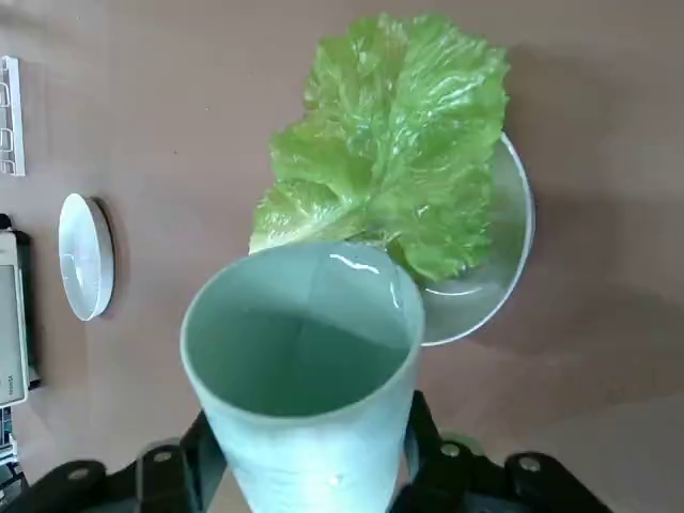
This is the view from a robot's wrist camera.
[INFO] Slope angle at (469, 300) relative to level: 31°
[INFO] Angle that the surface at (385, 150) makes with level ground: 21°
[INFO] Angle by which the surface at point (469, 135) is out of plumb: 80°
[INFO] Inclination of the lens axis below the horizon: 49°
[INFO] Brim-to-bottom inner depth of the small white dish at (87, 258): 14 millimeters
